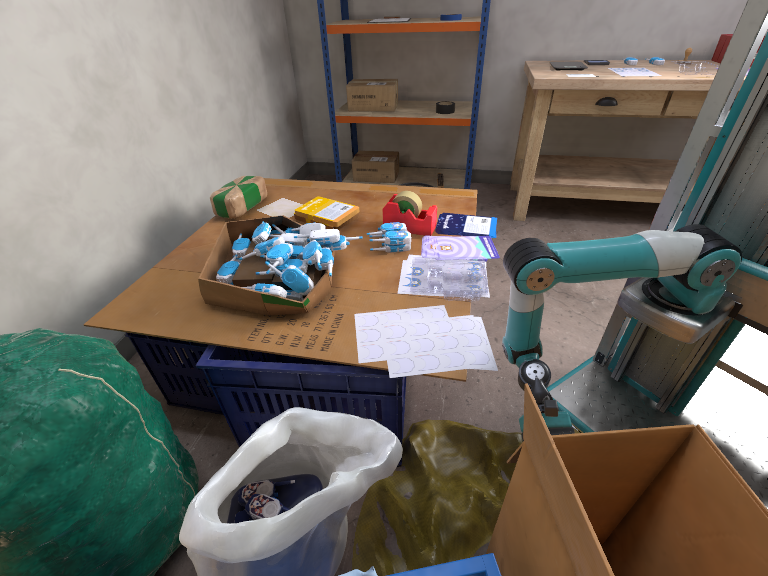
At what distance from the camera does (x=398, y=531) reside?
1031 mm

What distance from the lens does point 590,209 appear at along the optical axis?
2.515 m

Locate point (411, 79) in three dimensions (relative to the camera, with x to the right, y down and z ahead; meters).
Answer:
(0.185, -1.401, 2.602)

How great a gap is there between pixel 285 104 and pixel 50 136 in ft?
5.573

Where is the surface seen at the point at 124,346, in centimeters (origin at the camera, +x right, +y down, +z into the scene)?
(-103.6, 23.3, 154.5)

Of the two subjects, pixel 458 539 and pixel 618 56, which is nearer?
pixel 458 539

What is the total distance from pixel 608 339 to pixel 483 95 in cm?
196.4

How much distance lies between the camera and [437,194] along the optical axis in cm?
169.4

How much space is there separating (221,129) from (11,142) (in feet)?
3.359

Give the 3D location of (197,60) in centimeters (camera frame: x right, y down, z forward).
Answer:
(-86.4, -105.4, 179.4)

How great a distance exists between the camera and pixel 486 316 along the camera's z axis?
1.722m

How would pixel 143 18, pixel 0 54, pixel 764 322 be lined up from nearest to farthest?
pixel 764 322
pixel 0 54
pixel 143 18

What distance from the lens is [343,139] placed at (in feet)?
9.661

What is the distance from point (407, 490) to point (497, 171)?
2.360 m

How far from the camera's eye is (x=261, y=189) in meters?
1.655

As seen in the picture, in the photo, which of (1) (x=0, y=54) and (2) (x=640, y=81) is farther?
(2) (x=640, y=81)

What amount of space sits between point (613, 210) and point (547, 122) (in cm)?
72.4

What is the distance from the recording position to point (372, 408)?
3.377ft

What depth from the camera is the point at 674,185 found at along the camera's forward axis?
930 mm

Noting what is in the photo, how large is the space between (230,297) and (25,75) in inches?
35.17

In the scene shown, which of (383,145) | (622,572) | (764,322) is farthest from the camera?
(383,145)

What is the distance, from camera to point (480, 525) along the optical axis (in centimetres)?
102.5
